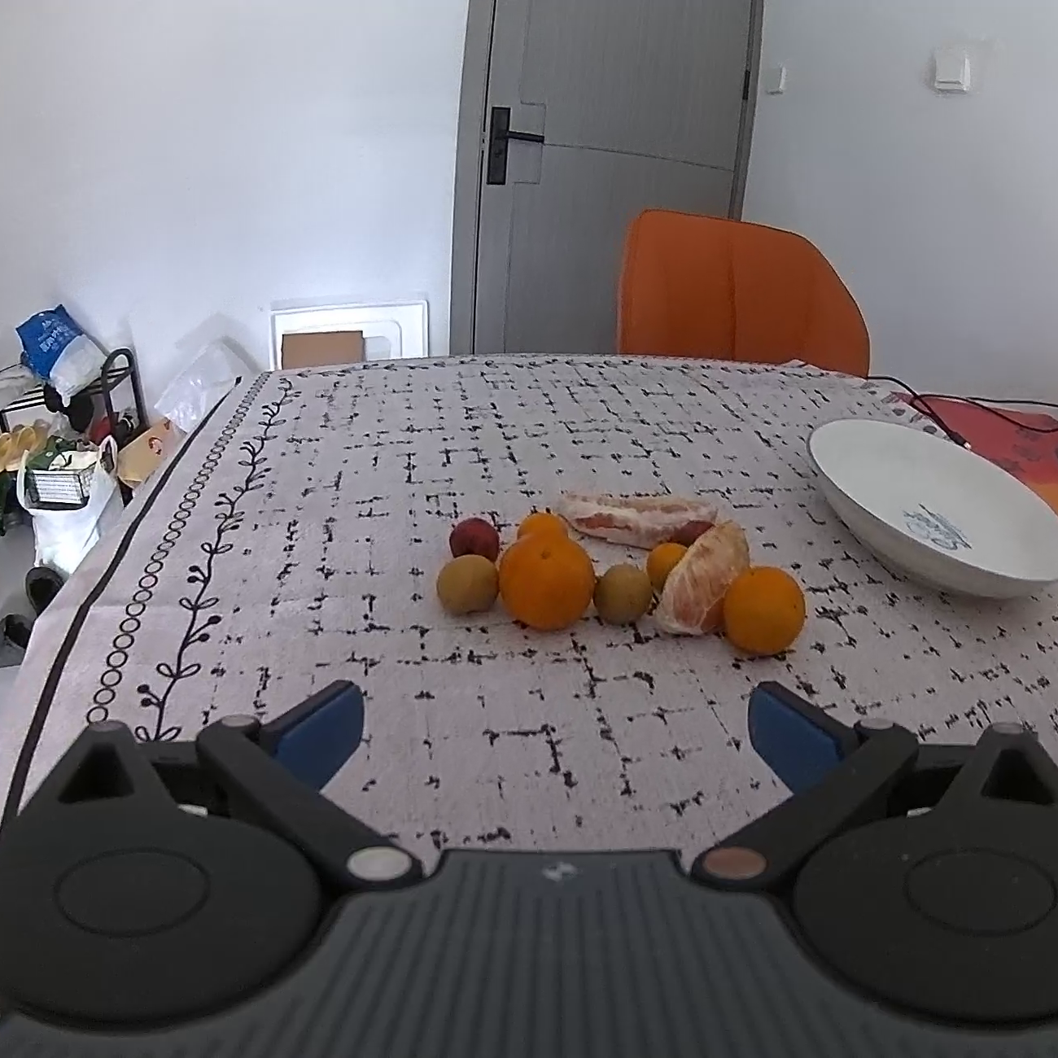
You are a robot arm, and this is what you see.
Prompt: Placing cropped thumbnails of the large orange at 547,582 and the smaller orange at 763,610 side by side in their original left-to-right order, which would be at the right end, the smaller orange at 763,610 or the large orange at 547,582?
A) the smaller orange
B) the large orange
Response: A

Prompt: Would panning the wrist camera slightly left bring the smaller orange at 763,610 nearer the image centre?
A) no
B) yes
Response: A

